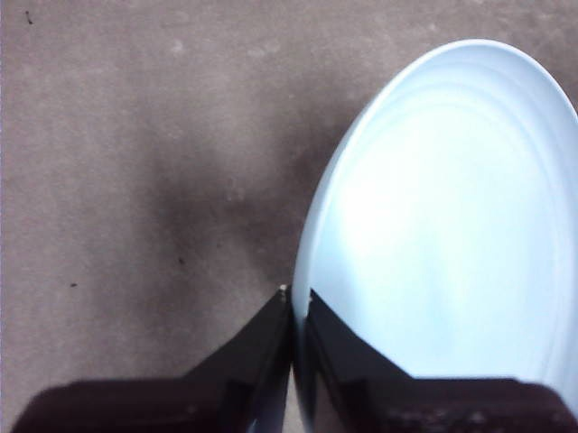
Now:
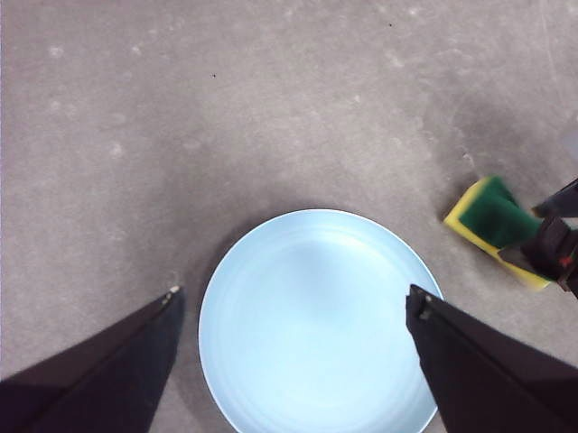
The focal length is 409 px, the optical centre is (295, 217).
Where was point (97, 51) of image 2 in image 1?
out of view
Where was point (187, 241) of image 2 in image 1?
[247, 148]
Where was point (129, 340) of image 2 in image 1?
on the gripper
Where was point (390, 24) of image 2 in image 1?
out of view
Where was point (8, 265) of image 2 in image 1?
[59, 148]
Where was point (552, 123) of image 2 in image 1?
out of view
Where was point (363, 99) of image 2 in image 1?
[439, 29]
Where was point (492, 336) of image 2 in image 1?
on the gripper
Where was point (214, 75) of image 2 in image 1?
out of view
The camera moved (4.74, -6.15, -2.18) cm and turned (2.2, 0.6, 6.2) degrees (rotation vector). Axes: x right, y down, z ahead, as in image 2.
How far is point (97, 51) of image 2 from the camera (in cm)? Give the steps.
Same point in image 1: out of view, so can't triangulate
Depth: about 44.6 cm
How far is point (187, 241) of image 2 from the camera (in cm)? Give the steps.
Same point in image 1: (247, 148)
Lens distortion: small
With the camera's turn undone = (247, 148) rotated by (-2.2, -0.6, -6.2) degrees = (237, 170)
Parallax in y = 170 - 241 = -71 px
Pixels from centre = 170 - 217 = -47 px
Depth = (focal length * move down - pixels from centre * move ahead) / parallax = (409 * (-6.15) - (-47) * (-2.18)) / (-71) = (-2515.35 - 102.46) / (-71) = -2617.81 / (-71) = 36.9 cm
